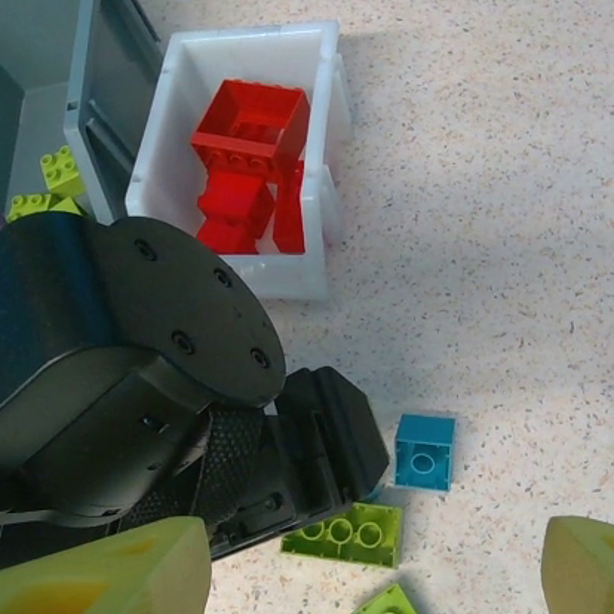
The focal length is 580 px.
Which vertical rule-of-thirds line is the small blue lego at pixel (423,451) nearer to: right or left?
Right.
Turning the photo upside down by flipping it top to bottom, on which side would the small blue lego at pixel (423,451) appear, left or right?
Right.
